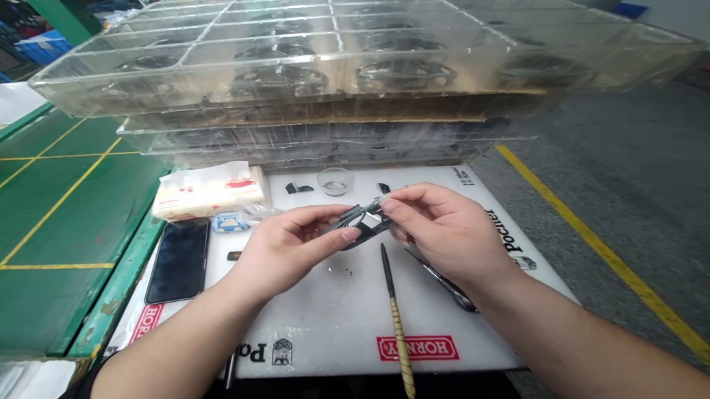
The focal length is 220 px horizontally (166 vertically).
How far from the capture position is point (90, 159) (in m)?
0.420

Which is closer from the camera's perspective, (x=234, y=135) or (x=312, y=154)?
(x=234, y=135)

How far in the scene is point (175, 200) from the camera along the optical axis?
0.295m

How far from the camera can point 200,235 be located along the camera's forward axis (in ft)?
1.050

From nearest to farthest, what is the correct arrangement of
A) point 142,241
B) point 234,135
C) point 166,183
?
point 234,135 < point 166,183 < point 142,241

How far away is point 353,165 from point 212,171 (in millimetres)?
263

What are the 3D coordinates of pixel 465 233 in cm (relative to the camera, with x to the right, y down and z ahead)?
(9.4, 3.8, 21.7)

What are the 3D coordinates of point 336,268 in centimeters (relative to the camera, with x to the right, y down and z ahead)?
(-3.0, 13.3, 32.9)

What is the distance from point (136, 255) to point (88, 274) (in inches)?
3.11

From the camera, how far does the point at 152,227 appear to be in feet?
1.105

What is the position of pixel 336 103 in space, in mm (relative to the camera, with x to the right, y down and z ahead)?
(-22, -154, 252)

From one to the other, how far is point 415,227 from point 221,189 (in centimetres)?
29.1

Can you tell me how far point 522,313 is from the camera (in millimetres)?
231

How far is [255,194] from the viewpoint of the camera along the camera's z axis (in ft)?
1.078

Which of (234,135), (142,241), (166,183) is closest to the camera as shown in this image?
(234,135)

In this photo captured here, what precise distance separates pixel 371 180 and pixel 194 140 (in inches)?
12.55

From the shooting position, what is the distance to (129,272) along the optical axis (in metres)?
0.291

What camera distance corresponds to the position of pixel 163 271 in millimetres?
283

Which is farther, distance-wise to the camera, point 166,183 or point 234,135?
point 166,183

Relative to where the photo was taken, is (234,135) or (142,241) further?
(142,241)

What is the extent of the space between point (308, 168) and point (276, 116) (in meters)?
0.202

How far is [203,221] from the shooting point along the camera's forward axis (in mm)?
336

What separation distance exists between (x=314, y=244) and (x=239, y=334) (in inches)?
5.70
